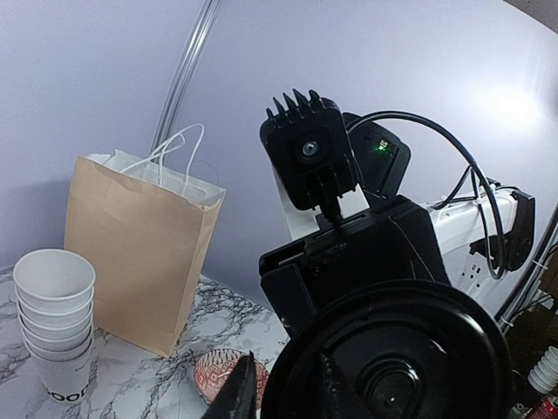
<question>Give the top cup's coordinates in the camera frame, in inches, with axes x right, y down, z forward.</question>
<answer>-9.8, 2.7, 9.7</answer>
